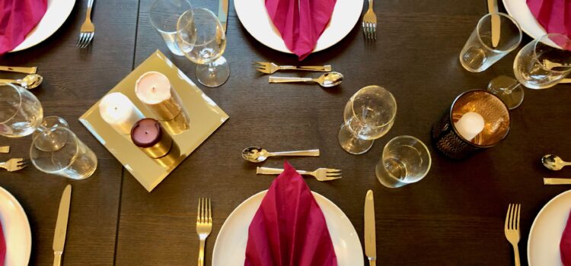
How wide should I open the fingers to get around the gold votive holder near (481,140), in m?
0.096 meters
Looking at the gold square tray near (183,140), how wide is it, in m?
0.188 meters
Camera distance of the gold votive holder near (481,140), in m?
0.699 meters
Check the length of the gold fork near (316,173). In m, please.
0.141 meters
At what distance from the camera does the gold fork near (316,173) appear, in m?
0.696 meters
